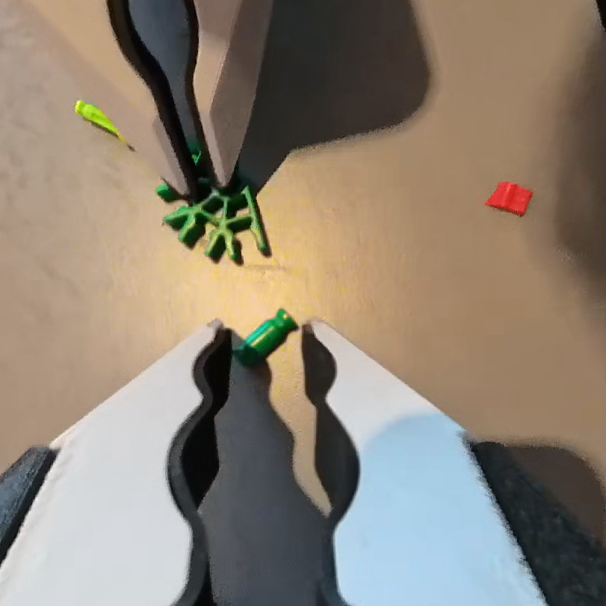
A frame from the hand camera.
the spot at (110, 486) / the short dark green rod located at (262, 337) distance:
74 millimeters
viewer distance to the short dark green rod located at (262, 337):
153 millimeters
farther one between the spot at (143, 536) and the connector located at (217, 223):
The connector located at (217, 223)
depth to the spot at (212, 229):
162 millimeters
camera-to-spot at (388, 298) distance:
157 millimeters
